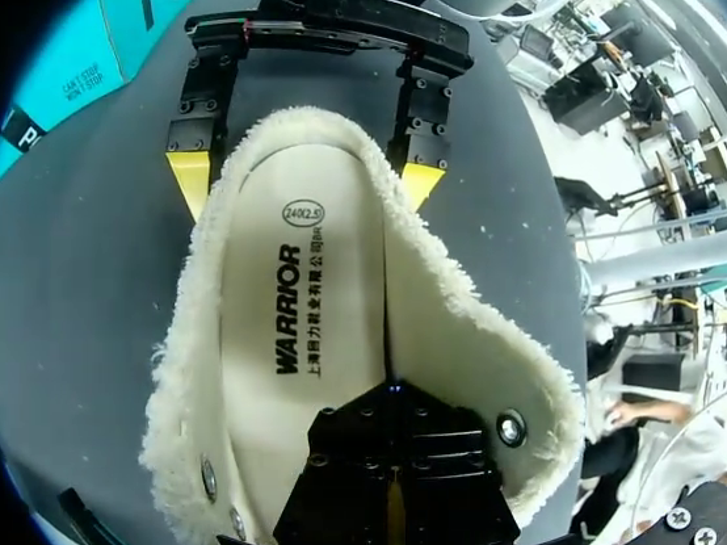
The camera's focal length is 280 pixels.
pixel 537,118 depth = 1435 mm
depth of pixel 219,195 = 88 mm
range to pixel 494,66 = 225 mm
